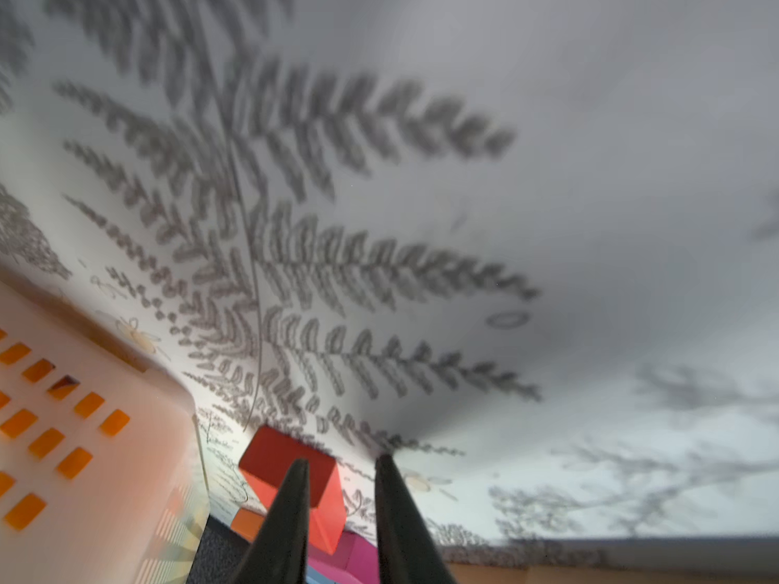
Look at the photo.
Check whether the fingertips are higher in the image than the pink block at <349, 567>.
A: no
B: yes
B: yes
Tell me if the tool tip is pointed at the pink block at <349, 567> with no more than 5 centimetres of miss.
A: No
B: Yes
A: No
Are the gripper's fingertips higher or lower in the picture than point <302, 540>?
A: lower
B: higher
B: higher
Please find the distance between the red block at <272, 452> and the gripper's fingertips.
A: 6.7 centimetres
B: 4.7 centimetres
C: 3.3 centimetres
C: 3.3 centimetres
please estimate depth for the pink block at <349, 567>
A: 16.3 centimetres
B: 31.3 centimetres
A: 16.3 centimetres
